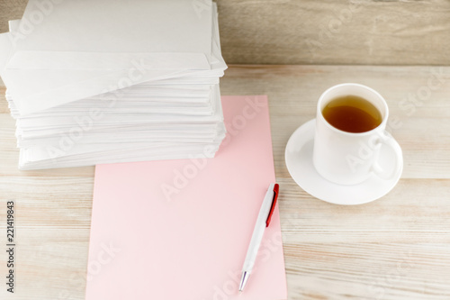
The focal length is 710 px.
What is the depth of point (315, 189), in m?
0.809
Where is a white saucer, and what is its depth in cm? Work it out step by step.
Location: (326, 186)
Edges: (284, 153), (385, 194)
Span in the image = √((385 − 284)² + (194 − 153)²) = 109 px
Real span ≈ 12.4 cm
Distance from the camera = focal length × real span / span in the image = 710 × 12.4 / 109 = 80.8 cm
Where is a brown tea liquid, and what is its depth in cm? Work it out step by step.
Location: (352, 114)
Edges: (322, 110), (382, 119)
Span in the image = √((382 − 322)² + (119 − 110)²) = 61 px
Real span ≈ 6.7 cm
Distance from the camera = focal length × real span / span in the image = 710 × 6.7 / 61 = 78.0 cm
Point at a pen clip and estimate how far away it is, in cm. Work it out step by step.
Location: (273, 204)
Edges: (267, 226), (277, 184)
Span in the image = √((277 − 267)² + (226 − 184)²) = 43 px
Real span ≈ 4.9 cm
Distance from the camera = focal length × real span / span in the image = 710 × 4.9 / 43 = 80.9 cm
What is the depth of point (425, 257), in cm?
77.3
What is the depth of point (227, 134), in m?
0.860
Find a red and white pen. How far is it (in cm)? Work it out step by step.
Location: (259, 231)
Edges: (239, 290), (275, 184)
Span in the image = √((275 − 239)² + (290 − 184)²) = 112 px
Real span ≈ 12.4 cm
Distance from the camera = focal length × real span / span in the image = 710 × 12.4 / 112 = 78.6 cm
